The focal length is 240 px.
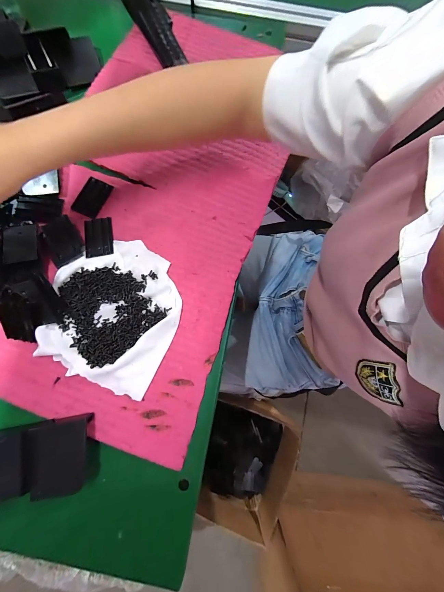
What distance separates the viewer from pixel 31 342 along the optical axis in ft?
0.955

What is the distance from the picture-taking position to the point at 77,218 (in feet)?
1.062

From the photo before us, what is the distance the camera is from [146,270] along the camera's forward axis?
31.1cm

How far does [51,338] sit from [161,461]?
0.631 feet

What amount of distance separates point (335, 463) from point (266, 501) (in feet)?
1.158

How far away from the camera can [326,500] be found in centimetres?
77.4

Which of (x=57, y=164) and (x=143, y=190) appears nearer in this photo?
(x=57, y=164)

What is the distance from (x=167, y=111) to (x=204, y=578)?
1.332m

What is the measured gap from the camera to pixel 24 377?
0.283m

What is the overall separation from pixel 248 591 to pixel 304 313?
41.85 inches

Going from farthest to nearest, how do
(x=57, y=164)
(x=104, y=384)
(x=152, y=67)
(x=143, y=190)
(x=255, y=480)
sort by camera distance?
1. (x=255, y=480)
2. (x=152, y=67)
3. (x=143, y=190)
4. (x=104, y=384)
5. (x=57, y=164)

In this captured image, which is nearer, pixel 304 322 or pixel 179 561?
pixel 179 561

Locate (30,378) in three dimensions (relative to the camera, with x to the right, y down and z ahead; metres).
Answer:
(-0.227, 0.098, 0.284)

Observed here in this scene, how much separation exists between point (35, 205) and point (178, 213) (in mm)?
189

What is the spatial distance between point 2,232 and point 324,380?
0.543 m

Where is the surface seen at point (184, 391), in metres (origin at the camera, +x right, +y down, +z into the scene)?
(-0.045, 0.115, 0.287)

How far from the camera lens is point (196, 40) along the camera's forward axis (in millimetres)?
386

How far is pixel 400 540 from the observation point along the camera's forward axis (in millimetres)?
610

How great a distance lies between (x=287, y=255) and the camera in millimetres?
505

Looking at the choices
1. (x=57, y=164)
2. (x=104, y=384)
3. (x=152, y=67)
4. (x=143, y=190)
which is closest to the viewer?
(x=57, y=164)

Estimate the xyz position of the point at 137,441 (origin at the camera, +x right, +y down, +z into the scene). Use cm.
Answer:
(-9.7, 16.7, 27.5)

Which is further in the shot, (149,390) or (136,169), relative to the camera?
(136,169)

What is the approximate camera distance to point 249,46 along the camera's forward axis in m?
0.384
